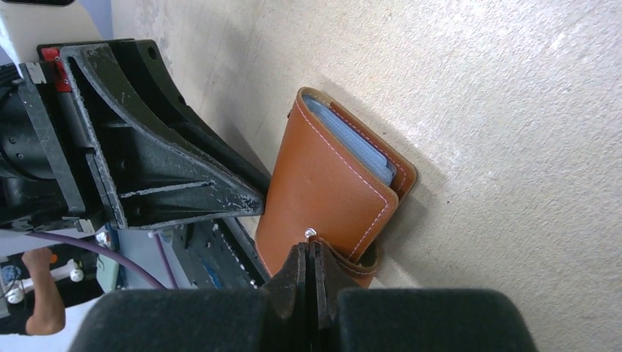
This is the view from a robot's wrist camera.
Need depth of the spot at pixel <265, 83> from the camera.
8.1 inches
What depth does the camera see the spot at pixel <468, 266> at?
4.9 inches
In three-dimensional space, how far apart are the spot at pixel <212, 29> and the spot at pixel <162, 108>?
3.7 inches
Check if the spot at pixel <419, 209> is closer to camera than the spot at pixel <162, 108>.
yes
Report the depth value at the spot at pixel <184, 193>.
7.5 inches
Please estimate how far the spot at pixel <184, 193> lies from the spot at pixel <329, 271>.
4.9 inches
